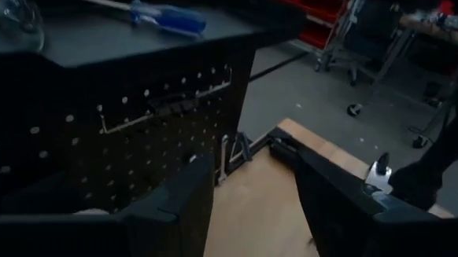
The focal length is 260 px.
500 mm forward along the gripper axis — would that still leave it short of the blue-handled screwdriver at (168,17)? No
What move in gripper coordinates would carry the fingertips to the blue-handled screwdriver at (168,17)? Left 87 mm, up 65 mm, forward 238 mm
